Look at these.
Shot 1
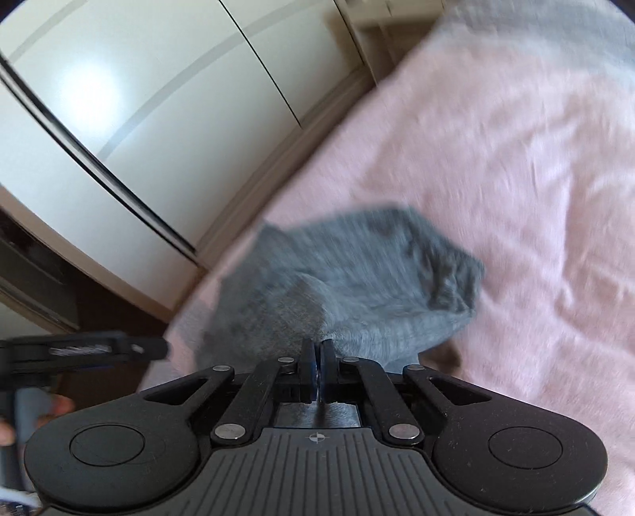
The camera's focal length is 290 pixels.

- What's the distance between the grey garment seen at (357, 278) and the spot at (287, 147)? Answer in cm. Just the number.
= 140.2
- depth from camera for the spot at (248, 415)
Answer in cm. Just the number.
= 6.3
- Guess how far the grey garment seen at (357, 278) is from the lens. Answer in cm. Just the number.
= 27.7
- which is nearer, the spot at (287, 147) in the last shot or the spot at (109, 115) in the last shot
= spot at (109, 115) in the last shot
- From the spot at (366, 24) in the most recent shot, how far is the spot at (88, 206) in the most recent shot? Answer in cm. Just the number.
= 161.8
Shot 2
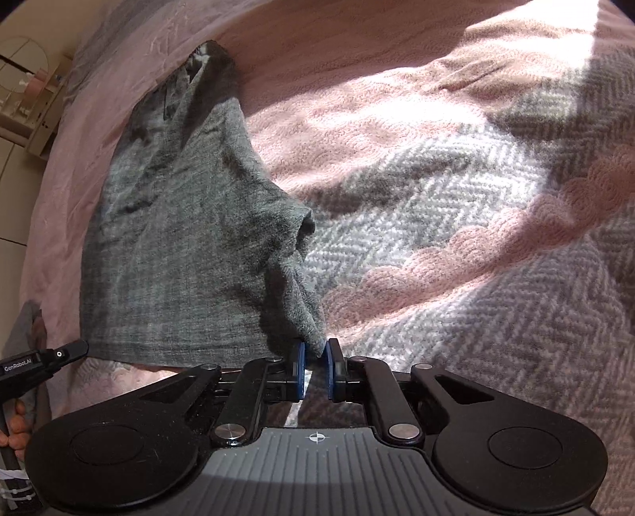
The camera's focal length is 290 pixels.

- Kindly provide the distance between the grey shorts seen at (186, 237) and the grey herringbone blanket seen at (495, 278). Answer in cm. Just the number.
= 21.7
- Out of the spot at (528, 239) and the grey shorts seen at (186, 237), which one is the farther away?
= grey shorts seen at (186, 237)
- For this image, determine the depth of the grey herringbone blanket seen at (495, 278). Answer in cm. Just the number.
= 13.2
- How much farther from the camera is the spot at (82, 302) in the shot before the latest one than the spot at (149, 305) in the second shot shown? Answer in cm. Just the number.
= 192.0
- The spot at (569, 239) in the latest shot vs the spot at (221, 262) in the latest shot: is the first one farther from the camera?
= No
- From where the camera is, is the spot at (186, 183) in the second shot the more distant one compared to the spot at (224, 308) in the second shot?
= Yes
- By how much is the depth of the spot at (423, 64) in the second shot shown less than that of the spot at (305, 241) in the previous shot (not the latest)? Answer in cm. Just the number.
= 12.6
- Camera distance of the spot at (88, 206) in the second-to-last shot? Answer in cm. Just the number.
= 85.1
